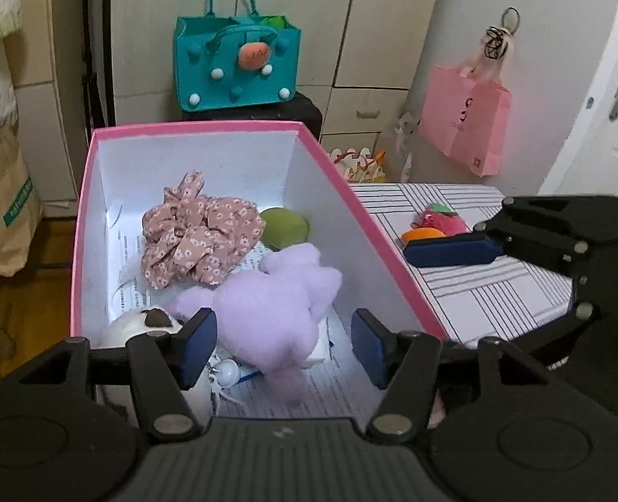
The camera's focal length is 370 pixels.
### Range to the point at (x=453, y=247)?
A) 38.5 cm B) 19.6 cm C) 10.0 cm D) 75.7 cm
B) 19.6 cm

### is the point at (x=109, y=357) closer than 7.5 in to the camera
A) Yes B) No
A) Yes

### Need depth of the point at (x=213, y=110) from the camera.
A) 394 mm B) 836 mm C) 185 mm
B) 836 mm

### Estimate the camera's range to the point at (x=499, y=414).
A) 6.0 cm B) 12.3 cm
A) 6.0 cm

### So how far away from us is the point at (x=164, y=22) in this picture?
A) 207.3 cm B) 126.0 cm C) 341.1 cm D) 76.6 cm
D) 76.6 cm

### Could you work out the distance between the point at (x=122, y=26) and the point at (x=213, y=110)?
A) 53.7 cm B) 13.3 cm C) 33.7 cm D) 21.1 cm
C) 33.7 cm

